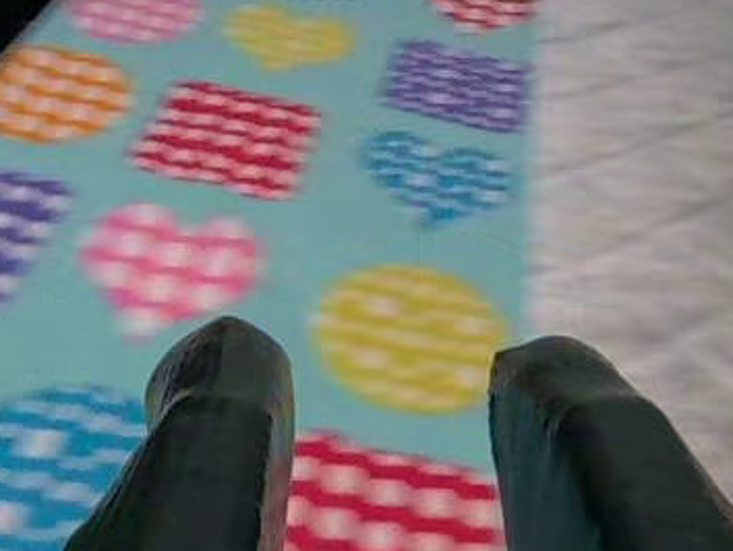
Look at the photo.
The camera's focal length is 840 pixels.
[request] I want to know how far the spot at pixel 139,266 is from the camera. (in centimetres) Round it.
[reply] 58 centimetres.
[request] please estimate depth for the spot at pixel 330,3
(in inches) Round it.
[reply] Estimated at 35 inches.
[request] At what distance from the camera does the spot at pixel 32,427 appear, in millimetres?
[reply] Approximately 469 millimetres.
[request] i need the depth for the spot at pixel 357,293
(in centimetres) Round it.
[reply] About 59 centimetres.
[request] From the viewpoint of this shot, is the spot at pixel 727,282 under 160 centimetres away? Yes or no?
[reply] yes
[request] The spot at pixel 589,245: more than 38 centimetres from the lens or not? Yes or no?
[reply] yes
